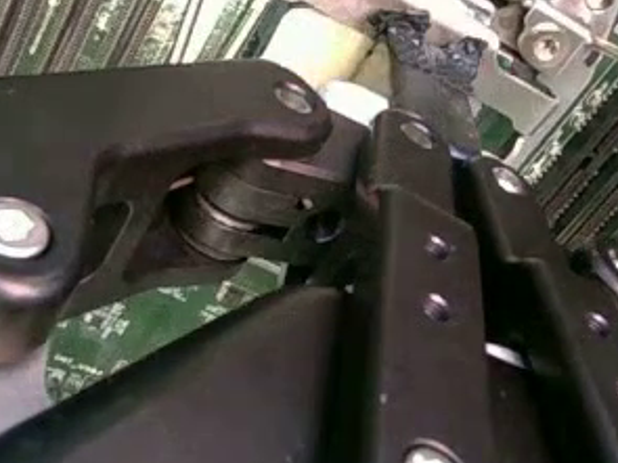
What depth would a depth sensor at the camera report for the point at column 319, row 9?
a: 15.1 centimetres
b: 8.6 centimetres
a
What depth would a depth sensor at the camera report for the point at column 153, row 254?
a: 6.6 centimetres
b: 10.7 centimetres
b
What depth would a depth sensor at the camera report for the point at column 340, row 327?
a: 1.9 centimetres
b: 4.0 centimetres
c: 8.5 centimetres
c
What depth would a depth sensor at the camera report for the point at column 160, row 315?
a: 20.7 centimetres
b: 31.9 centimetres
a
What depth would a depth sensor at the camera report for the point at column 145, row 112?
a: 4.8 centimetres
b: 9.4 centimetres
b
